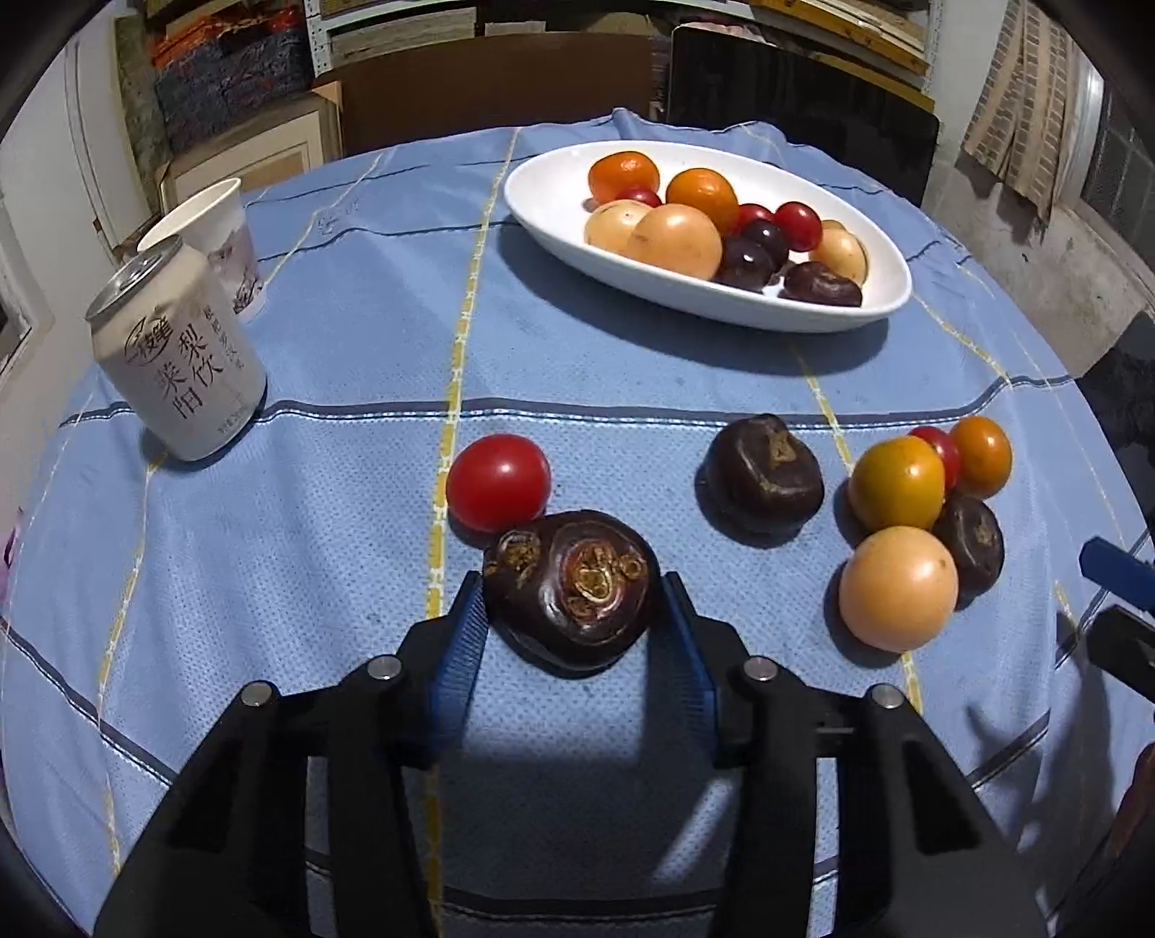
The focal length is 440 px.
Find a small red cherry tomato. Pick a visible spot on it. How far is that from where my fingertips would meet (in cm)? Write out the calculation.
Where the fingertips would meet: pixel (569, 591), depth ≈ 13.1 cm
Small red cherry tomato: pixel (499, 483), depth ≈ 12.2 cm
Forward = object depth - fingertip depth = 12.2 - 13.1 = -0.9 cm
Right of the fingertips ≈ -1.9 cm
Down from the fingertips ≈ -3.3 cm
Total distance = sqrt(forward^2 + right^2 + down^2) = sqrt((-0.9)^2 + (-1.9)^2 + (-3.3)^2) = 3.9 cm
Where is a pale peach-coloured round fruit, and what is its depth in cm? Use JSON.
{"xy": [899, 587], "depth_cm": 9.7}
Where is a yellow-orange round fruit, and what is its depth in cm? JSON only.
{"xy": [897, 483], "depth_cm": 11.6}
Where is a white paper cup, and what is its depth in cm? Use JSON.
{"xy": [224, 239], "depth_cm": 16.2}
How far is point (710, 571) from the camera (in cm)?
13.2
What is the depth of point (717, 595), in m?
0.128
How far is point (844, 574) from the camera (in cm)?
11.8
